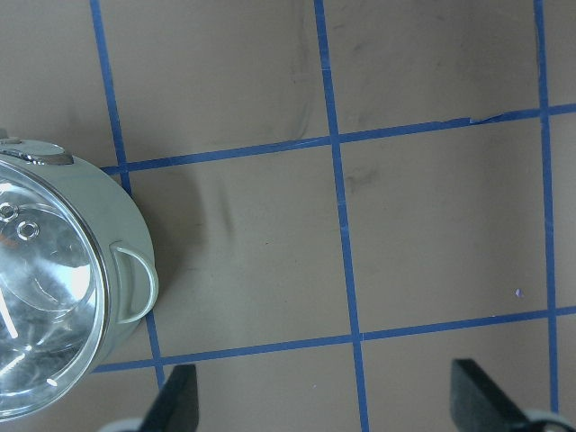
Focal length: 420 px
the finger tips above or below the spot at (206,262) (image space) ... below
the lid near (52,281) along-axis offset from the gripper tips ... 27.9 cm
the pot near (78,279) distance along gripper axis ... 28.1 cm
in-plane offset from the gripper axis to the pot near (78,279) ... left: 23.8 cm / down: 3.5 cm
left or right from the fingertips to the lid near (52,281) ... left
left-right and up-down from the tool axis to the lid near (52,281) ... left: 26.5 cm / down: 3.7 cm
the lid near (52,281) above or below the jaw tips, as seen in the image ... above
